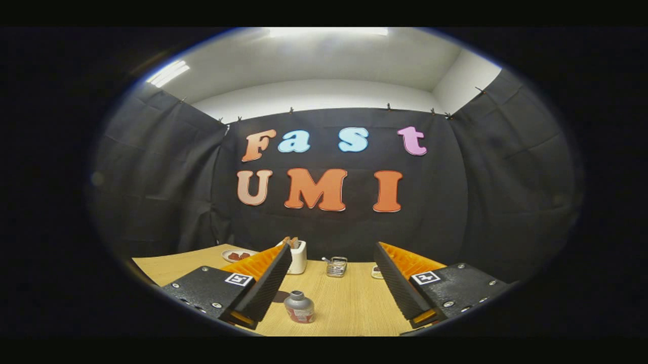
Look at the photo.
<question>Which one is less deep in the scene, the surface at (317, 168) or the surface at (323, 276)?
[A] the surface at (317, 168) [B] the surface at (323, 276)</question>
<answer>[B]</answer>
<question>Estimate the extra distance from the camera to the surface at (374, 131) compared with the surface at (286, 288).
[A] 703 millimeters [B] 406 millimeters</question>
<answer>[B]</answer>
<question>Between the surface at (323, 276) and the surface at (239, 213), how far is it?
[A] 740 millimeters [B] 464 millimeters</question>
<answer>[A]</answer>
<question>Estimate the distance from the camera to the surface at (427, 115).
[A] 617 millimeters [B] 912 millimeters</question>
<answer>[B]</answer>
